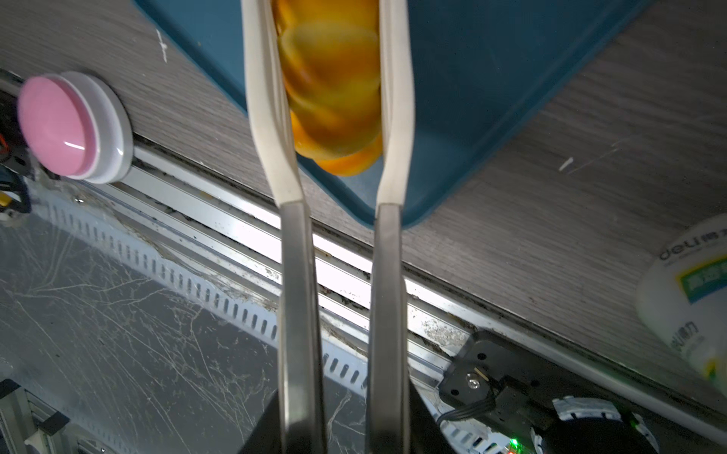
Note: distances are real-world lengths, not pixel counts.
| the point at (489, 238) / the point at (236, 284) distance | 216 mm. |
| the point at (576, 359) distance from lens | 179 mm. |
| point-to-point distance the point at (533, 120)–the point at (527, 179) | 32 mm. |
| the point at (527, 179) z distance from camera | 155 mm. |
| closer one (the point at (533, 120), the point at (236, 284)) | The point at (533, 120). |
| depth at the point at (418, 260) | 190 mm. |
